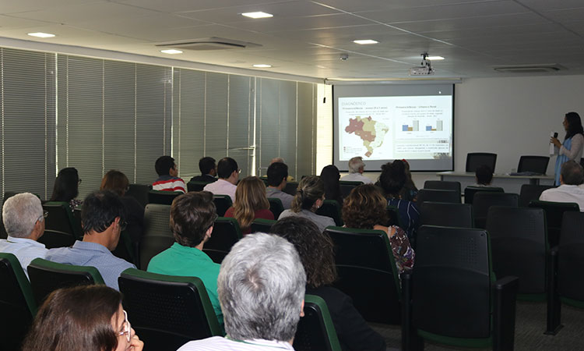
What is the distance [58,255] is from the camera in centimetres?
312

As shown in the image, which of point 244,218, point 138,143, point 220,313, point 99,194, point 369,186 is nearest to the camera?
point 220,313

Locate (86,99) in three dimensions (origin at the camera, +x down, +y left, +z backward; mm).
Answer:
(-1158, 3140, -9367)

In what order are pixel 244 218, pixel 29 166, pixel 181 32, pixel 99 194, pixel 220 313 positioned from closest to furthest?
pixel 220 313, pixel 99 194, pixel 244 218, pixel 181 32, pixel 29 166

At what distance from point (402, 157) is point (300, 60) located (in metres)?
4.44

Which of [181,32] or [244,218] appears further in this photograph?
[181,32]

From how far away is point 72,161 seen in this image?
363 inches

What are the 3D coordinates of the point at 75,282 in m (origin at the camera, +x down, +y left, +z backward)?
(0.44, 0.89, -2.53)

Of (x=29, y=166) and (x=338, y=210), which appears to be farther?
(x=29, y=166)

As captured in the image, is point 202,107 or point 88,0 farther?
point 202,107

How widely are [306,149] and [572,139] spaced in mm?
6490

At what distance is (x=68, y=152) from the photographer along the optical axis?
915 centimetres

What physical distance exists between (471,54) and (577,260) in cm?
537

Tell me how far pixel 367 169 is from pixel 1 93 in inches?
314

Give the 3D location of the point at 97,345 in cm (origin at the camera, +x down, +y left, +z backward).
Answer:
(39, 44, -139)

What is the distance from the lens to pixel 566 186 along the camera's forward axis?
19.8 feet

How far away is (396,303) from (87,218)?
1966 mm

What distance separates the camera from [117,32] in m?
7.34

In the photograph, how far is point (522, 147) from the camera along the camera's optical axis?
43.5 feet

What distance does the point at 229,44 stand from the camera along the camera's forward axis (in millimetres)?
8141

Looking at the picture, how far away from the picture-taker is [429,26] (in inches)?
262

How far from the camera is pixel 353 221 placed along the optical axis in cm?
399

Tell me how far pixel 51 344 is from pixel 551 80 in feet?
43.2
